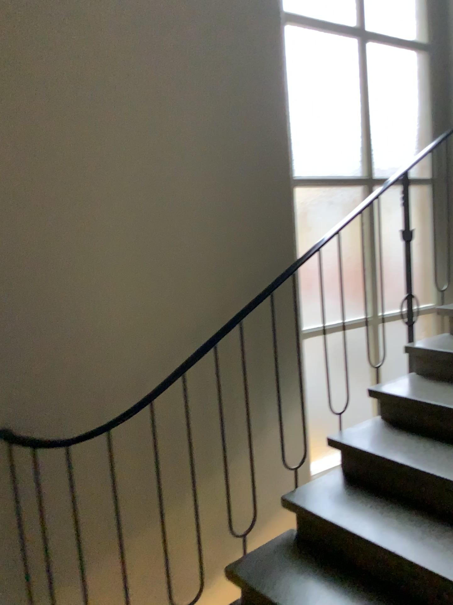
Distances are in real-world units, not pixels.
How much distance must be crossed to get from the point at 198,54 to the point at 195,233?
0.78m

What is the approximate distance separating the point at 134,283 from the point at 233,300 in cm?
50

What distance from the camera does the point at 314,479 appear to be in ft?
7.38

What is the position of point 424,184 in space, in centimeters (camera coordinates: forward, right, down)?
(324, 129, -72)

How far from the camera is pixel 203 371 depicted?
7.44 ft

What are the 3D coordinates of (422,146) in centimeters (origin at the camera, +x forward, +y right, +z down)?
(343, 136, -103)

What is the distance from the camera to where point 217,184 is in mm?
2268

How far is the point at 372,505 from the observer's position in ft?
6.49

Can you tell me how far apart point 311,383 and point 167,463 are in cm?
116

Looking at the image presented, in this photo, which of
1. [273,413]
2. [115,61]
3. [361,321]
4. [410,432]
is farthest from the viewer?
[361,321]

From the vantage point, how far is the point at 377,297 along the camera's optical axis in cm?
309

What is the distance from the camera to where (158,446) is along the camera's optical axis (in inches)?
86.1

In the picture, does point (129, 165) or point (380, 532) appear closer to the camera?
point (380, 532)

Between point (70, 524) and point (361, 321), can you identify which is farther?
point (361, 321)

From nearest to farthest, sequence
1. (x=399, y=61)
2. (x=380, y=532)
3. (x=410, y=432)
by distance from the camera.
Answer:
1. (x=380, y=532)
2. (x=410, y=432)
3. (x=399, y=61)

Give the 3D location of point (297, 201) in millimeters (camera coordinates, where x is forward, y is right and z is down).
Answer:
(2854, 411, -543)

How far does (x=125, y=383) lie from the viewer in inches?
81.7

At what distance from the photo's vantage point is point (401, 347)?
2.71 m

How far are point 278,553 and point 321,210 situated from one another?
183 centimetres

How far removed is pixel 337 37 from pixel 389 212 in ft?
3.54

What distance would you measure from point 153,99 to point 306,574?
76.9 inches

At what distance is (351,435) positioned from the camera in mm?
2307

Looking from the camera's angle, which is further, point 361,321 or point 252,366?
point 361,321
